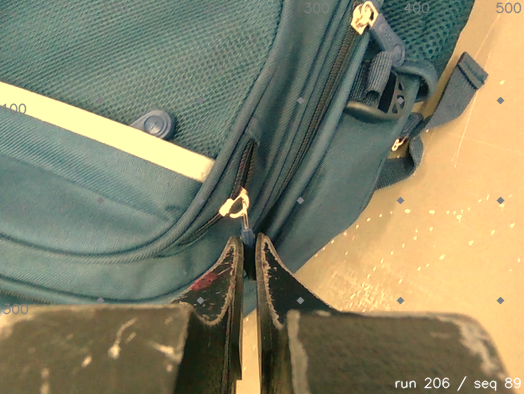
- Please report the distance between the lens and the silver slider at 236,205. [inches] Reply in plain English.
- From where the picture was taken, the silver slider at 236,205 is about 5.1 inches away.
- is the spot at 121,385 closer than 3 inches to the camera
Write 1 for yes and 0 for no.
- 1
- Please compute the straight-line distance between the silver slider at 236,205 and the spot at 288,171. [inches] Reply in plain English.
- The vector from the silver slider at 236,205 to the spot at 288,171 has a length of 1.2 inches.
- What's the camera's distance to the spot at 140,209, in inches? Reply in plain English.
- The spot at 140,209 sits 5.5 inches from the camera.
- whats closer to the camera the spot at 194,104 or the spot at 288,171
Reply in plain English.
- Comparing the spot at 194,104 and the spot at 288,171, the smaller distance from the camera belongs to the spot at 194,104.
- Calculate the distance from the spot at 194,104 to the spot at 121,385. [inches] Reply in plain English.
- distance from the spot at 194,104 to the spot at 121,385 is roughly 4.3 inches
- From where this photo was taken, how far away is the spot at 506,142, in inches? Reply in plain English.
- The distance from the camera to the spot at 506,142 comes out to 8.7 inches.
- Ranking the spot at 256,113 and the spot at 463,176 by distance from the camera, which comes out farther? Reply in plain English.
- Of the spot at 256,113 and the spot at 463,176, the more distant from the viewpoint is the spot at 463,176.
